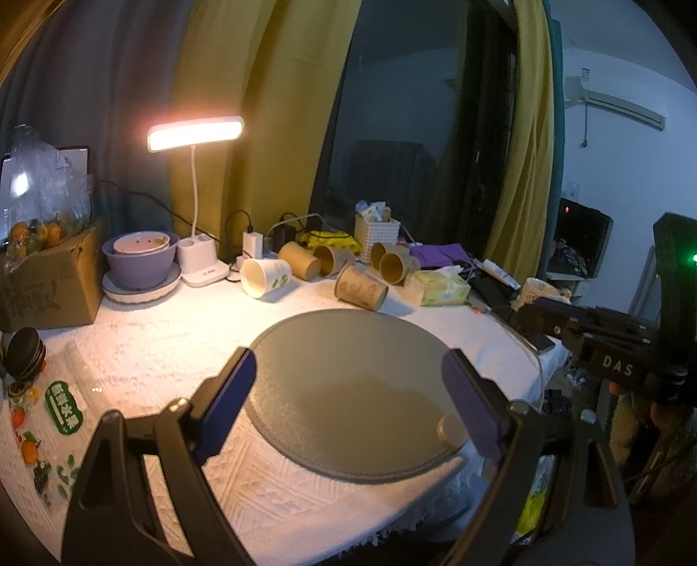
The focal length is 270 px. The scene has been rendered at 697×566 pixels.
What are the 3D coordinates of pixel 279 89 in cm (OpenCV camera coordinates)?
(-14.0, -41.1, 44.4)

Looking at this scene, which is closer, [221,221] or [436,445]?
[436,445]

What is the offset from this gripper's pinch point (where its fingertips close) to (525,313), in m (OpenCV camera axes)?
(0.137, -0.010, 0.038)

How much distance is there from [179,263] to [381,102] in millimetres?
792

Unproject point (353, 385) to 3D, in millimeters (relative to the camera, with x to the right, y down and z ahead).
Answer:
(10, 129, 315)

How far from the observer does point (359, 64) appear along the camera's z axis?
0.617m

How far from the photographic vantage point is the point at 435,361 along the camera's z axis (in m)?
0.374

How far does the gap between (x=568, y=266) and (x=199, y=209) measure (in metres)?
1.805

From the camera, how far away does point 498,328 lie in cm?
48.3

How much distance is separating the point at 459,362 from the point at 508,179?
124.7cm

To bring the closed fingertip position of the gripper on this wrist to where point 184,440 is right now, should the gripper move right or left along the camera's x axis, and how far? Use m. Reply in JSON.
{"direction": "left", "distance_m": 0.048}

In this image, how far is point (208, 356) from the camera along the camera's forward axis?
0.315 metres

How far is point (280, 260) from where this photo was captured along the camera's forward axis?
1.712 feet

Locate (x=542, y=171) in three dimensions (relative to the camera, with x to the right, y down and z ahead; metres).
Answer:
(0.943, -0.529, 0.936)

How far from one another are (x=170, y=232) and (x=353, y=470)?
1.774ft

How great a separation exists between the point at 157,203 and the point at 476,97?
1409mm

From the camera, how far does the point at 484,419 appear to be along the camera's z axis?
0.242ft

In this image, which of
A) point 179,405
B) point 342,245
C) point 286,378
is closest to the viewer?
point 179,405

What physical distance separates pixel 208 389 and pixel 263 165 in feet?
1.817

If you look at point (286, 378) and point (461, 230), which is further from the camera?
point (461, 230)

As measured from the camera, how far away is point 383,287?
48.0 centimetres

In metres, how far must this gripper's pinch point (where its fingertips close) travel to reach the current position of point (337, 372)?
0.219

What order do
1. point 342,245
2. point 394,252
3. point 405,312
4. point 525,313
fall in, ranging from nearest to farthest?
point 525,313
point 405,312
point 394,252
point 342,245

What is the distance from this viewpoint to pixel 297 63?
423mm

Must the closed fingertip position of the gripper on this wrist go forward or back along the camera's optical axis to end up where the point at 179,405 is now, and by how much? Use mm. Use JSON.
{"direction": "back", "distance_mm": 60}

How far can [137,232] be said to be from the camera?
42.6cm

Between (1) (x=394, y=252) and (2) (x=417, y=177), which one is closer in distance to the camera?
(1) (x=394, y=252)
